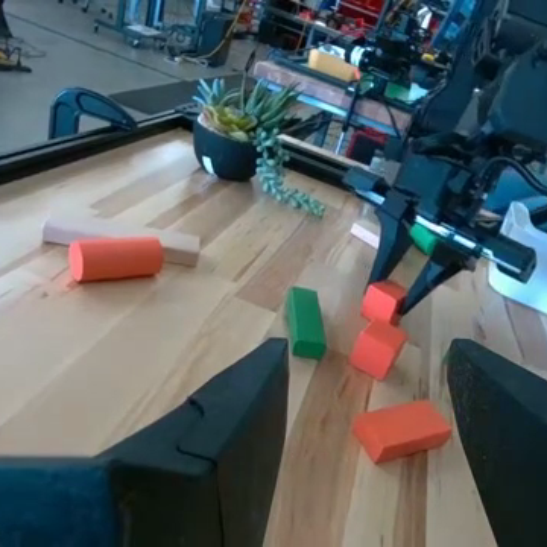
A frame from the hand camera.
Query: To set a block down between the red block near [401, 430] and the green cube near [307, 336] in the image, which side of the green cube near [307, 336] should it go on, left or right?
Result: right
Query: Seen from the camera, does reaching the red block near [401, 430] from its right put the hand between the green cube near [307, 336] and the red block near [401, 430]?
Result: no
